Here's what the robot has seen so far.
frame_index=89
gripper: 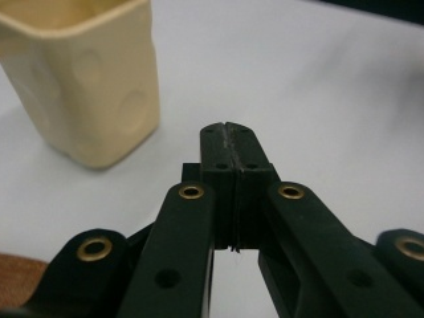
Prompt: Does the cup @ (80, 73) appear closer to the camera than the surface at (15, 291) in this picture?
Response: No.

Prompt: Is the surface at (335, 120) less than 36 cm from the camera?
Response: Yes.

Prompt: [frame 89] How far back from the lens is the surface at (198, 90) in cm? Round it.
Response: 30

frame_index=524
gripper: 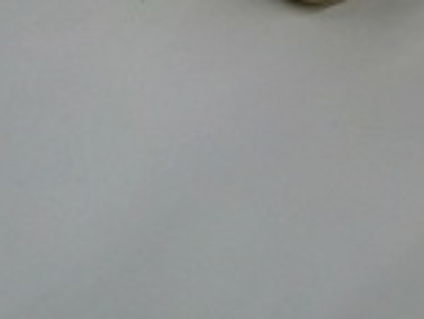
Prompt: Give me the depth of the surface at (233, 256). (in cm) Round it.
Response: 20

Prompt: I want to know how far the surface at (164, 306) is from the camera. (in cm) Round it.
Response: 19

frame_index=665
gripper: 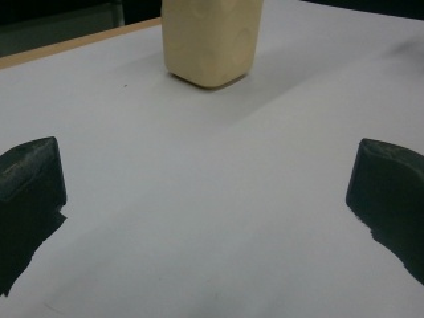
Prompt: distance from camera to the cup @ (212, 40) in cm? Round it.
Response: 27

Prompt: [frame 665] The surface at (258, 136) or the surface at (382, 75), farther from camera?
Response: surface at (382, 75)

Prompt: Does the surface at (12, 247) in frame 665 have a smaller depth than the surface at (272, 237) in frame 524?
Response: Yes.

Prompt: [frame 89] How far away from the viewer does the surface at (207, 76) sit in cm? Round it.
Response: 32

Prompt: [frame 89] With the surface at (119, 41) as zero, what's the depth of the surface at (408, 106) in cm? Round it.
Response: 13

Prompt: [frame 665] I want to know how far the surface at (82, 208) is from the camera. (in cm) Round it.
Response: 18

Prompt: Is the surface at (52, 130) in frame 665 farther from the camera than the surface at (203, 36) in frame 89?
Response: No.

